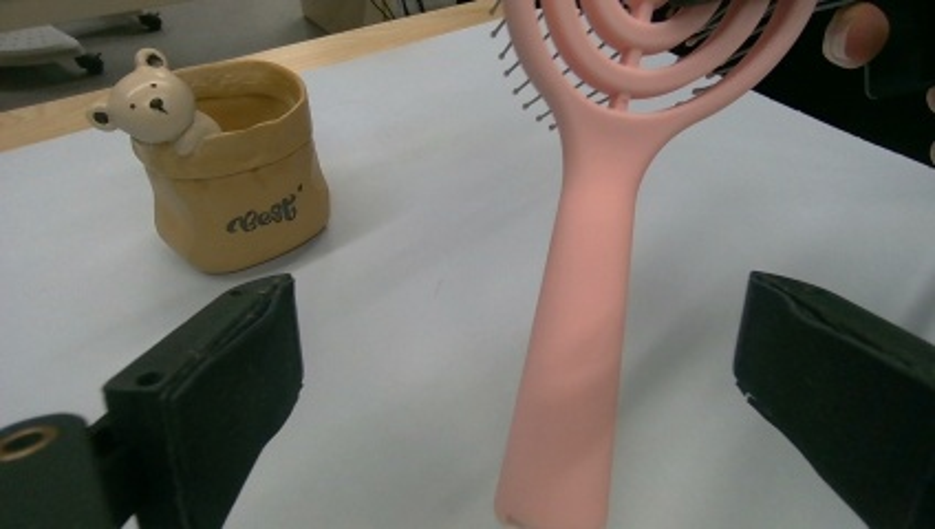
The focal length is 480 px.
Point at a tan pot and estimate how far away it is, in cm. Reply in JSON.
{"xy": [241, 192], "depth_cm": 21.1}
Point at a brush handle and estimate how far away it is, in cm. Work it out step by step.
Pixel: (554, 492)
Endpoints: (534, 330), (622, 341)
Span in pixels = √((622 - 534)² + (341 - 330)²) = 89 px
Real span ≈ 2.2 cm
Distance from the camera = focal length · real span / span in pixels = 480 · 2.2 / 89 = 11.9 cm
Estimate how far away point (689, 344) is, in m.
0.233
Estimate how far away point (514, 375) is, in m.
0.216
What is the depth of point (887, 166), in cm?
35.0
